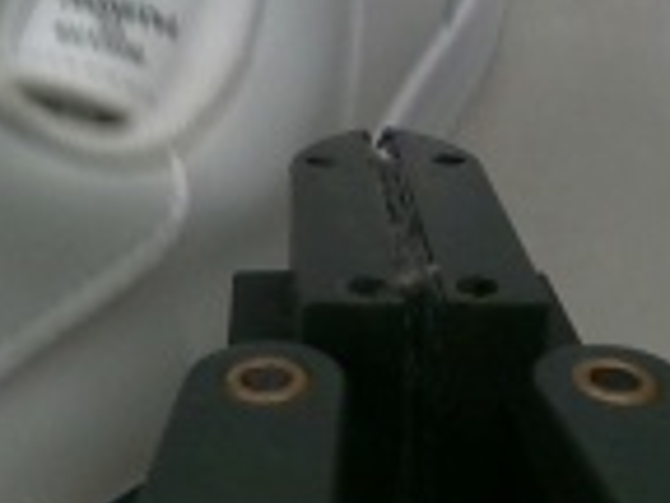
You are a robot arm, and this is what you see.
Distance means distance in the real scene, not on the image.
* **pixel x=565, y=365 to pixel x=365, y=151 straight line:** 4 cm
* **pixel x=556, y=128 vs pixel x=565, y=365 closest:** pixel x=565, y=365
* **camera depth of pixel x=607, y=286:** 21 cm
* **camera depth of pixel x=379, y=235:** 9 cm
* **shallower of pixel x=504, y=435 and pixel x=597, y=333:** pixel x=504, y=435
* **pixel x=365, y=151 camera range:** 11 cm
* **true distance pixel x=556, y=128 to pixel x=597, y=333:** 6 cm
